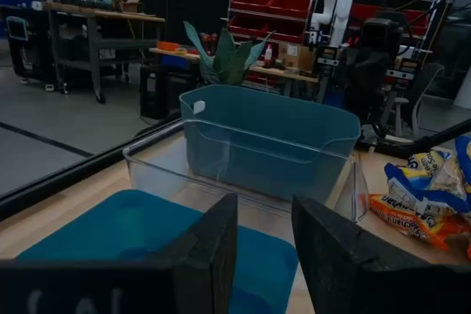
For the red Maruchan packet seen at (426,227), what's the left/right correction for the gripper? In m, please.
0.225 m right
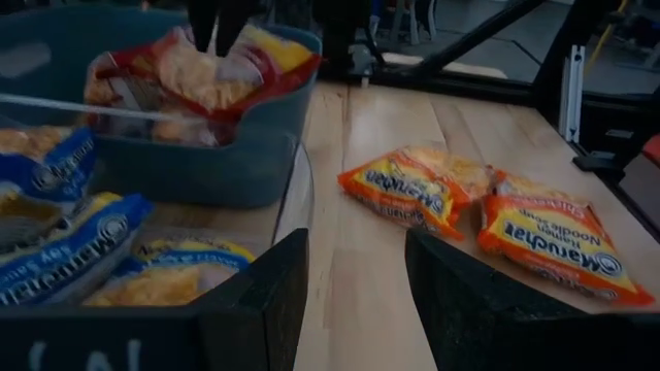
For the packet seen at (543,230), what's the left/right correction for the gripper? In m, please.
0.170 m right
